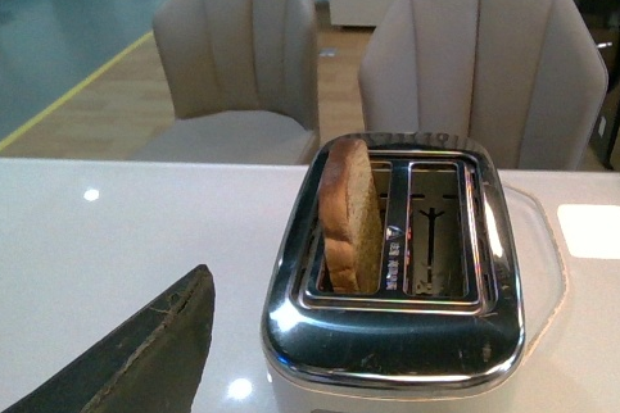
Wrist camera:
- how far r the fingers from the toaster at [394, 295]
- About 8.0 in straight-line.
